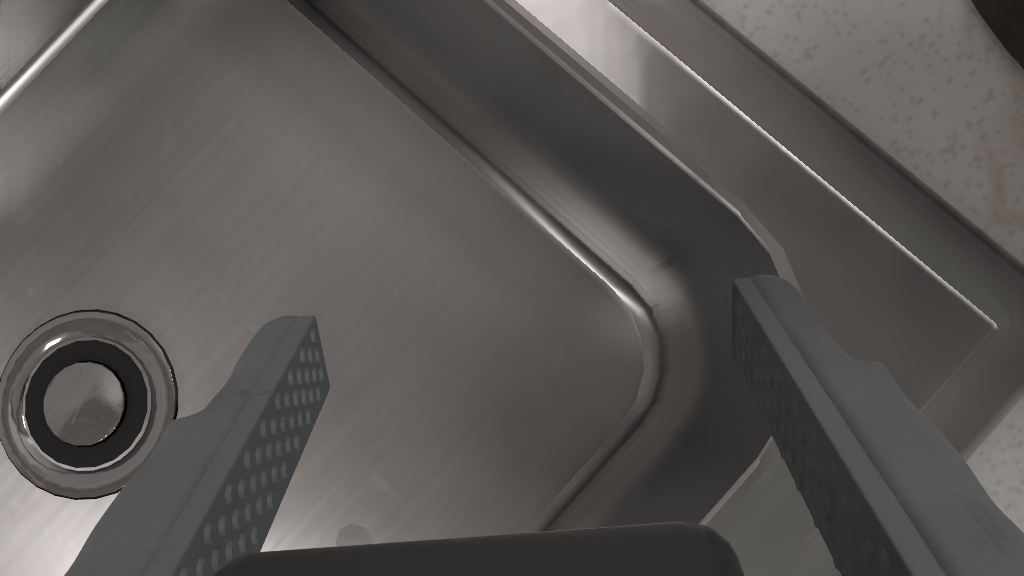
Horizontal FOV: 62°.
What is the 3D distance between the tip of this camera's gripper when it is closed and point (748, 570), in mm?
101

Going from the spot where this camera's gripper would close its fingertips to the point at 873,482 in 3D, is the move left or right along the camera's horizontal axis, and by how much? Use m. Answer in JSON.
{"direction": "right", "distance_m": 0.041}

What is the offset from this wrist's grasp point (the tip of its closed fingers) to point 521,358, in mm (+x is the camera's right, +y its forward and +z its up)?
(2, 232, -24)

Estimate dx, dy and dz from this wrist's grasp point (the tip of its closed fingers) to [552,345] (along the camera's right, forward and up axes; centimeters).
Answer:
(1.7, 23.2, -1.8)

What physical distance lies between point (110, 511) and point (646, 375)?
0.31 m

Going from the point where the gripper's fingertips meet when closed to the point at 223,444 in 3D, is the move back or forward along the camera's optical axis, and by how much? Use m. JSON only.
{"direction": "back", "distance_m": 0.044}

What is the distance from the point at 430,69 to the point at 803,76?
167 millimetres

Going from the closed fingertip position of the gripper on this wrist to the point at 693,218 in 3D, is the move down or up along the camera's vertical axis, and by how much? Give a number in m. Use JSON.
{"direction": "up", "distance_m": 0.031}

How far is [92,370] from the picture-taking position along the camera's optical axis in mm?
410

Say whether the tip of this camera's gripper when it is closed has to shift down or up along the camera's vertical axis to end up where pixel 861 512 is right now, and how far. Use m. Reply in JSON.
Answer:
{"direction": "down", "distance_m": 0.017}

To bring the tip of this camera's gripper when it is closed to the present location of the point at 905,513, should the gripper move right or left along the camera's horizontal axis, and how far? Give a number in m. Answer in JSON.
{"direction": "right", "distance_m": 0.042}

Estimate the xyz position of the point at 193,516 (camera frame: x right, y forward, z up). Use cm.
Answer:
(-4.1, 10.9, -2.9)

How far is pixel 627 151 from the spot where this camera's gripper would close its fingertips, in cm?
10.6

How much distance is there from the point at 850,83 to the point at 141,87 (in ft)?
1.13

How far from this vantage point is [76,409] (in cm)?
40.8

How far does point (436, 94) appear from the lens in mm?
380

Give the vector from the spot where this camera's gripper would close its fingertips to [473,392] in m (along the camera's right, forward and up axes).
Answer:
(-0.021, 0.232, -0.040)

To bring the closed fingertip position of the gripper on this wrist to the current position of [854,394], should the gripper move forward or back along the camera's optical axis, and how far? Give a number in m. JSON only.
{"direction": "back", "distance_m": 0.050}

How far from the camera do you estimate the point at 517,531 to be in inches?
15.46

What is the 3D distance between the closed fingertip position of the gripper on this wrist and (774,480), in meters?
0.09
